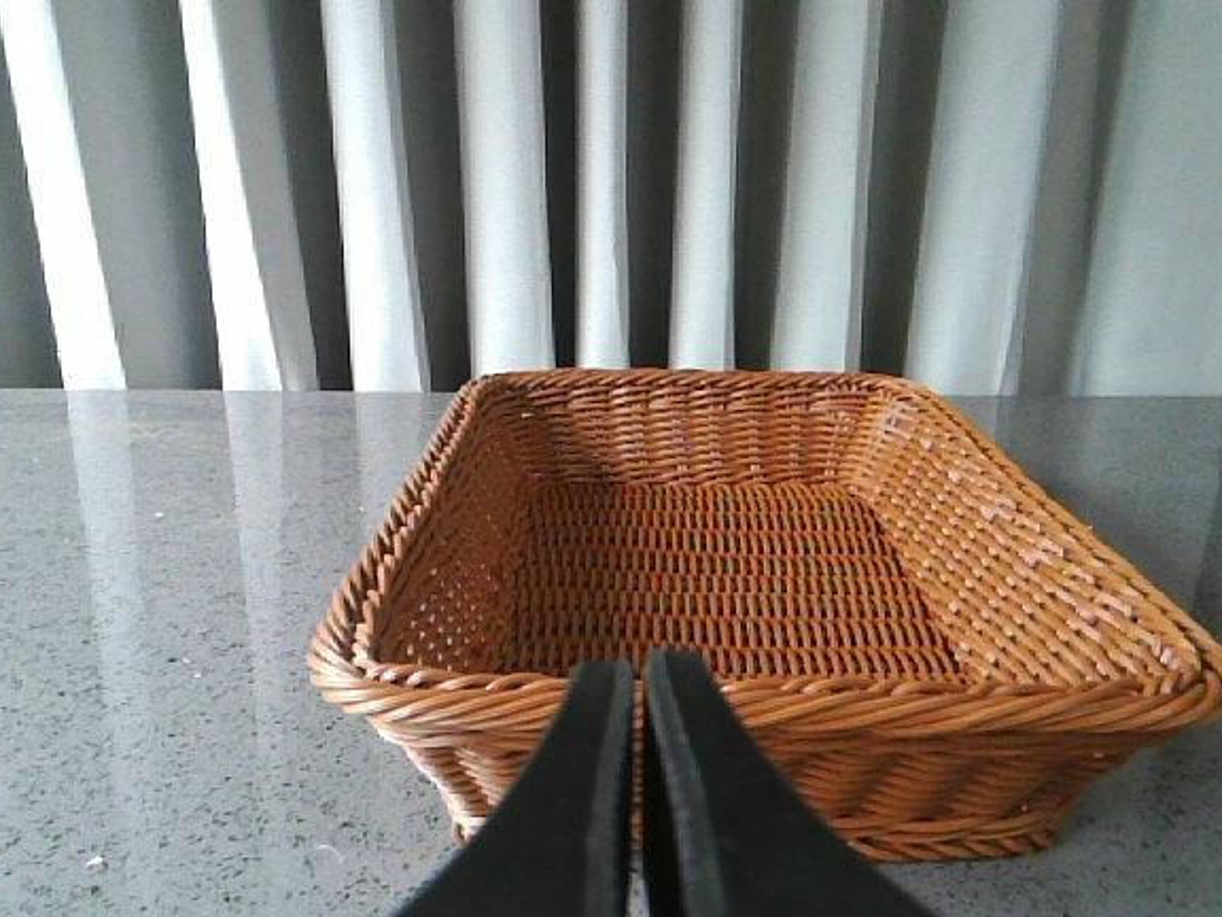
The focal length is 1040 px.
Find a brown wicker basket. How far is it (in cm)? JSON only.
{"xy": [1038, 661], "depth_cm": 35.0}
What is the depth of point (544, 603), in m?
0.434
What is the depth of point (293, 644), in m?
0.416
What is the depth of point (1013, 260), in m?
0.733
